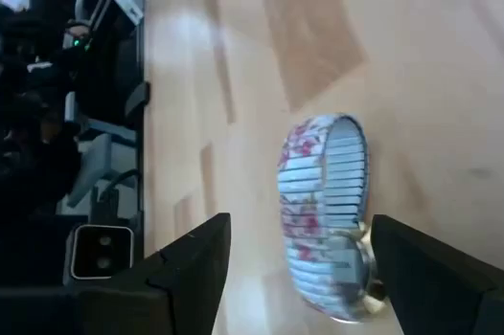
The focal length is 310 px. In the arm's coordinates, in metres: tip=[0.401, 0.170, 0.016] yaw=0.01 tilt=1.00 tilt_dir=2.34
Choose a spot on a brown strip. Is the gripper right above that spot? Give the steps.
Brown strip: pixel (221, 58)
Going straight down, the gripper lands at: (332, 231)
Gap right in the image ≈ -0.097 m
Gap up in the image ≈ 0.135 m
Image right, in the arm's axes = (cos(yaw), sin(yaw)) = (cos(0.01), sin(0.01)) = (1.000, 0.010)
Image up, in the arm's axes = (-sin(yaw), cos(yaw)) = (-0.010, 1.000)
Move = gap right × image right + gap up × image up = -0.097 × (1.000, 0.010) + 0.135 × (-0.010, 1.000) = (-0.098, 0.134) m
Goal = tip + move = (0.401, 0.170) + (-0.098, 0.134) = (0.303, 0.304) m
Length of the move = √((-0.098)² + 0.134²) = 0.166 m
Lined up (within 0.02 m)? 0.166 ≥ 0.02, so no
